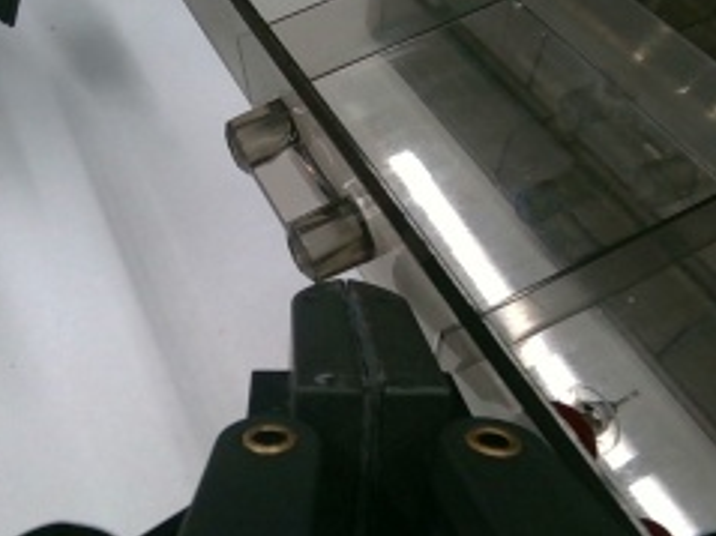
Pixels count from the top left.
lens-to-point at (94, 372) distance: 17.5 centimetres
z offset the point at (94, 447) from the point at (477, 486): 10.1 centimetres
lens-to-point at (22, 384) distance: 17.2 centimetres
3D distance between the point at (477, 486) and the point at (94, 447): 13.2 centimetres
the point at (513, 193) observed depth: 21.1 centimetres
